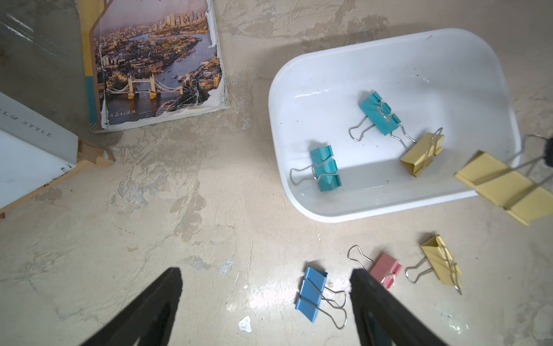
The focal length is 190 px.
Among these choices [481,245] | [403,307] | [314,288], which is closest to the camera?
[403,307]

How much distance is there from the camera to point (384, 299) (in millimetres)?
72

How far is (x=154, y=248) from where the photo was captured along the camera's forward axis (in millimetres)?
244

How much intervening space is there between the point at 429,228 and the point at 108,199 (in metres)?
0.411

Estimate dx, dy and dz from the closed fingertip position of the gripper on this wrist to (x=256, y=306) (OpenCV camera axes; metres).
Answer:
(-0.014, 0.109, 0.143)

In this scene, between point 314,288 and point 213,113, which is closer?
point 314,288

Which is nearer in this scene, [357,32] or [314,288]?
[314,288]

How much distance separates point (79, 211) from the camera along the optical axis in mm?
245

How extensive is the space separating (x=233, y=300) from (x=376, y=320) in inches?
8.21

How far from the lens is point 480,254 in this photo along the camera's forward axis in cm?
24.6

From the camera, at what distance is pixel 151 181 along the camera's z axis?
25.1 centimetres

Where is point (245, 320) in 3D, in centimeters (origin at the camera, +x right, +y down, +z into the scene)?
(-2.6, 17.4, 23.7)

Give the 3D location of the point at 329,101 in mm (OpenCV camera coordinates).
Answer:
(81, -81, 252)

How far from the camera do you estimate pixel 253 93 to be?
26.0 cm

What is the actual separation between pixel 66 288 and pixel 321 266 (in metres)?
0.311

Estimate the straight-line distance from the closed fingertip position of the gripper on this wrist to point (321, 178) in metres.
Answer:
0.164

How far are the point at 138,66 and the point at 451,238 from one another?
0.450 m

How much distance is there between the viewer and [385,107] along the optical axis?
242mm

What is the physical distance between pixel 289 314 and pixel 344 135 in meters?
0.221

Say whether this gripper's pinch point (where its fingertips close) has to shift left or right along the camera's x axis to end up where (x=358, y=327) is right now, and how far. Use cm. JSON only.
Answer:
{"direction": "right", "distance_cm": 4.2}

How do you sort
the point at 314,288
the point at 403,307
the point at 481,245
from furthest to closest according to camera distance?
the point at 481,245, the point at 314,288, the point at 403,307

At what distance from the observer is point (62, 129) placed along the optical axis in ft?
0.622

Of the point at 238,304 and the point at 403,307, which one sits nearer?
the point at 403,307

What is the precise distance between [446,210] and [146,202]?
1.267 feet

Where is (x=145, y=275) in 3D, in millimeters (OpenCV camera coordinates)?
(-152, 125, 241)

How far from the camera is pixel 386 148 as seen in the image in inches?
9.83

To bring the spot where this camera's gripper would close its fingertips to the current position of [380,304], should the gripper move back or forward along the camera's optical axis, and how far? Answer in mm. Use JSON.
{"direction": "back", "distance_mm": 24}
